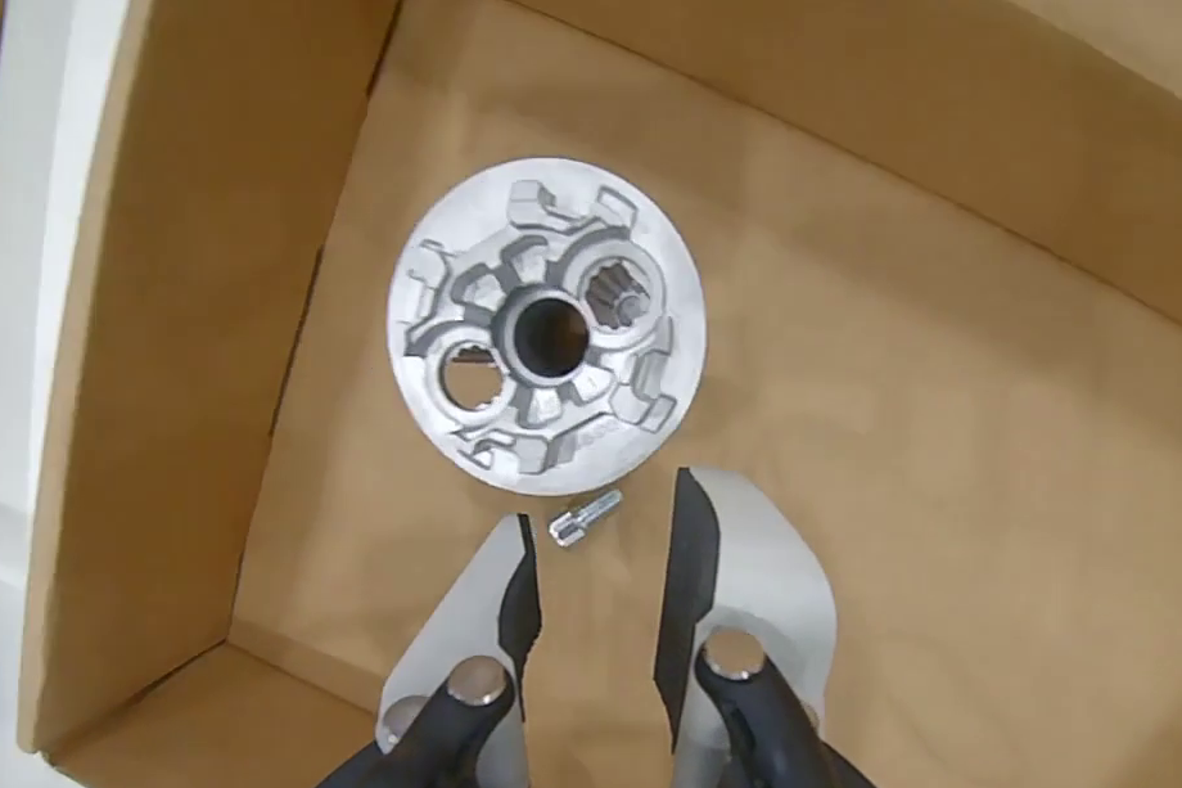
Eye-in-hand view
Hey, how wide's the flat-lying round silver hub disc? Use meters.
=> 0.057
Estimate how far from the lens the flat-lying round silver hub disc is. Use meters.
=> 0.109
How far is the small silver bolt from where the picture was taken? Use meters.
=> 0.170
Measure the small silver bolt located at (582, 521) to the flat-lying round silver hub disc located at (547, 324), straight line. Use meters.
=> 0.073
